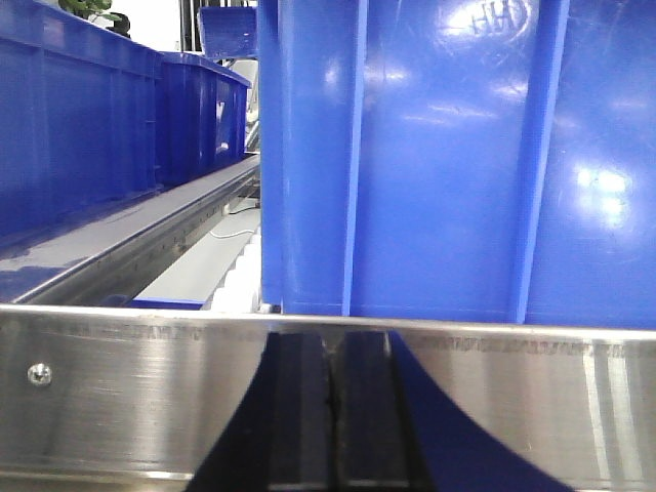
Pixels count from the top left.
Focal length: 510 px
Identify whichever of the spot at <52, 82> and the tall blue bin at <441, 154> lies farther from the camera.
the spot at <52, 82>
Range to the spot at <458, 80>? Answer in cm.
19.6 cm
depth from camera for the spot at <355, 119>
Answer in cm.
19.6 cm
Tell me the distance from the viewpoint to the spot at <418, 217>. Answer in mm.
210 mm
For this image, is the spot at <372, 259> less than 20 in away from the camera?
yes
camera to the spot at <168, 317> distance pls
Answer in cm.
20.5 cm
